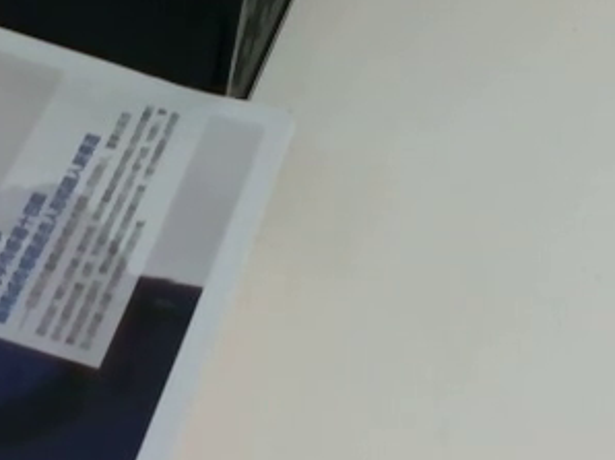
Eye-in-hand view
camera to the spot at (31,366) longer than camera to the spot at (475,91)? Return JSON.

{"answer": false}

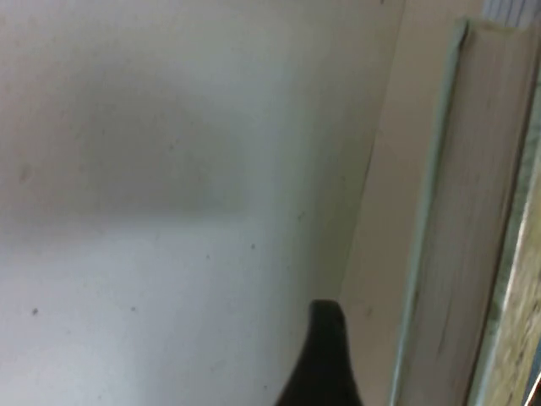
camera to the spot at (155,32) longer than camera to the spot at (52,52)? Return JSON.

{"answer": true}

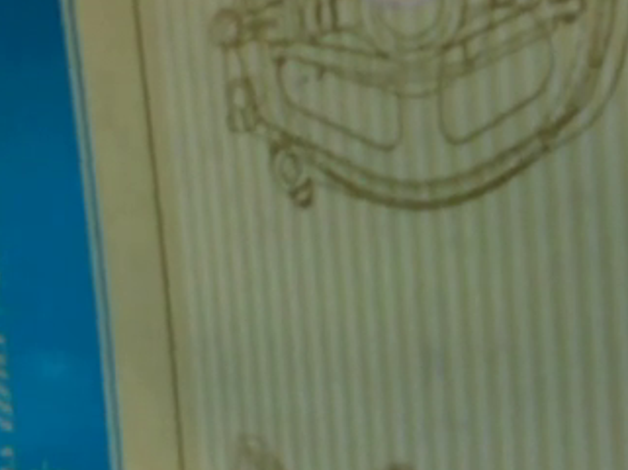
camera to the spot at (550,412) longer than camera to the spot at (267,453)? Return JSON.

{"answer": false}

